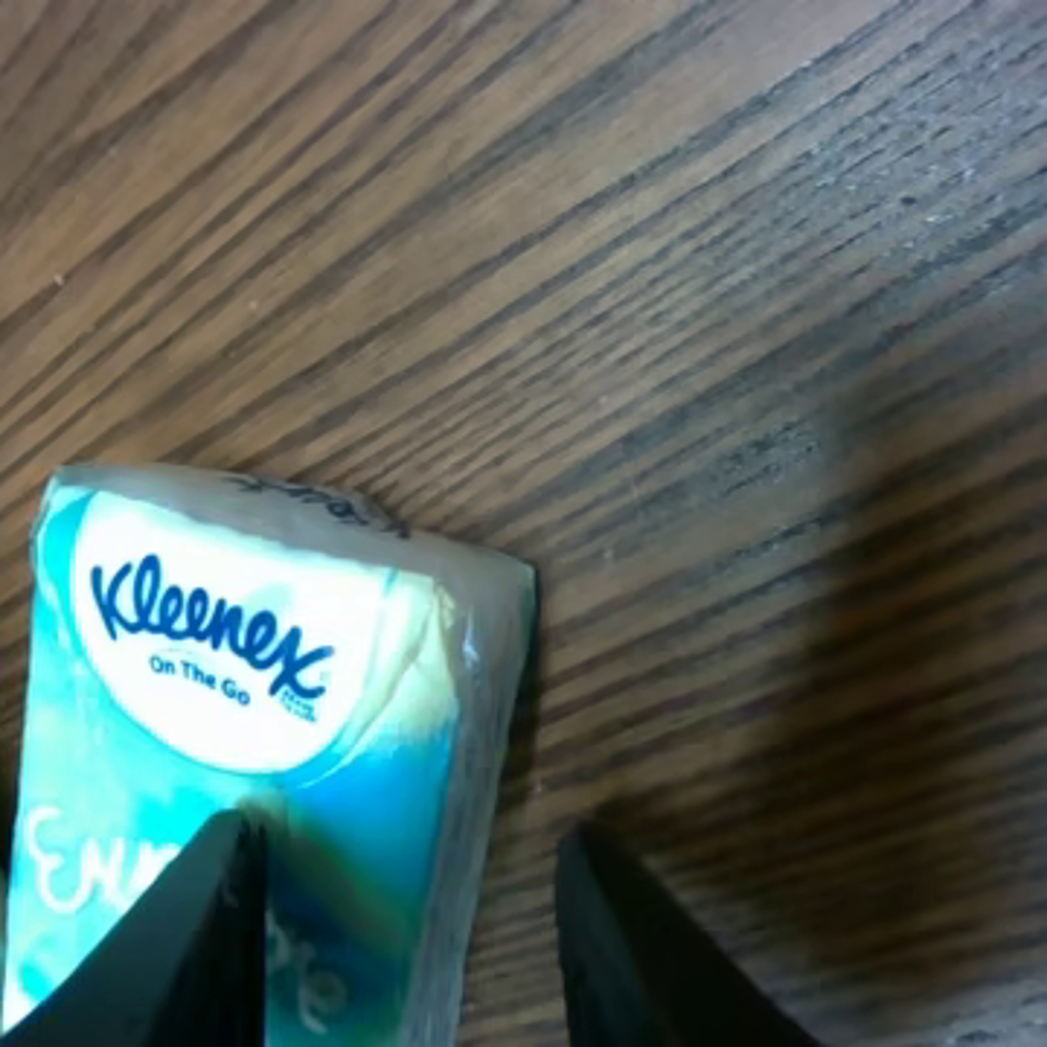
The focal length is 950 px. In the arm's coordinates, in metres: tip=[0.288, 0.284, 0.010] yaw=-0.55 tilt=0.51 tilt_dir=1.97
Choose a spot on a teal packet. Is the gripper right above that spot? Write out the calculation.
Teal packet: at (277, 667)
Spot straight below the gripper: (437, 865)
Offset right in the image ≈ -0.013 m
Offset up in the image ≈ 0.020 m
Image right, in the arm's axes = (cos(yaw), sin(yaw)) = (cos(-0.55), sin(-0.55)) = (0.853, -0.523)
Image up, in the arm's axes = (-sin(yaw), cos(yaw)) = (0.523, 0.853)
Move = offset right * image right + offset up * image up = -0.013 * (0.853, -0.523) + 0.020 * (0.523, 0.853) = (-0.001, 0.024) m
New position = tip + move = (0.288, 0.284) + (-0.001, 0.024) = (0.287, 0.308) m
Distance to move = sqrt((-0.001)^2 + 0.024^2) = 0.024 m
Lined up (within 0.02 m)? 0.024 >= 0.02, so no
